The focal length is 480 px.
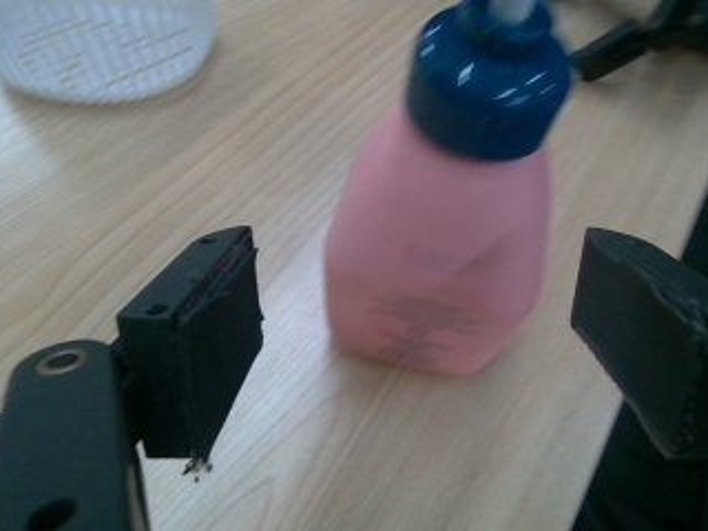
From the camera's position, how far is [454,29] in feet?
0.342

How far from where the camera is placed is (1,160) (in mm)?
247

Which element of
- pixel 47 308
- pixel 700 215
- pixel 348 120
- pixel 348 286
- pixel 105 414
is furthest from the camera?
pixel 700 215

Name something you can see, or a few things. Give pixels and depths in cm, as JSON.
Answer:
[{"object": "pink bottle", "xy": [434, 251], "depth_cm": 12.9}]

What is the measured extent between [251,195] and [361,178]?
12.2cm

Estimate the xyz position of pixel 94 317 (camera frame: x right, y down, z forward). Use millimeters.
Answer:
(-108, 22, 208)

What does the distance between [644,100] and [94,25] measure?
0.315 meters

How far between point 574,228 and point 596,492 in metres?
0.125

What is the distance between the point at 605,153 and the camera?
27.2 cm

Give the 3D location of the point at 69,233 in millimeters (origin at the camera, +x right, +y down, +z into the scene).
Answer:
(-129, -15, 228)

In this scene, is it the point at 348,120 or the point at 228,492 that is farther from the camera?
the point at 348,120

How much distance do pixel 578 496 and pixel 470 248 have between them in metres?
0.120

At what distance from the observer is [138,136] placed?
0.260m

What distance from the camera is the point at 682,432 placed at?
72 mm

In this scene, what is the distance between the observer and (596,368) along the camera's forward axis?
20.4 centimetres

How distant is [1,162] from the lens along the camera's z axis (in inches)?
9.70

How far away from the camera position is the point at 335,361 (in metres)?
0.202

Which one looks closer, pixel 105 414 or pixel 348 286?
pixel 105 414
